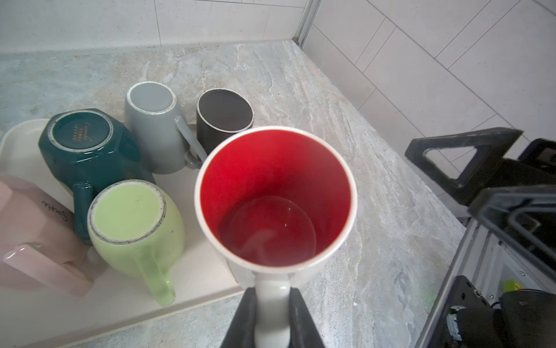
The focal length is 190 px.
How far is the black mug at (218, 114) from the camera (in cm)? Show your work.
True span: about 8.3 cm
Opposite edges: (196, 128), (245, 98)
Span in pixels = sqrt((245 - 196)^2 + (128 - 98)^2) = 57 px
Depth = focal length * true span / span in pixels = 190 * 8.3 / 57 = 27.7 cm
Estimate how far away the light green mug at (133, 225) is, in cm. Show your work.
True span: about 9.9 cm
Opposite edges: (96, 196), (176, 260)
Span in pixels = sqrt((176 - 96)^2 + (260 - 196)^2) = 102 px
Depth = focal length * true span / span in pixels = 190 * 9.9 / 102 = 18.4 cm
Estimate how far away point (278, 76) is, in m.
0.528
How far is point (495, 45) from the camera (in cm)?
39.1
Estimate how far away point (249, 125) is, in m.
0.269
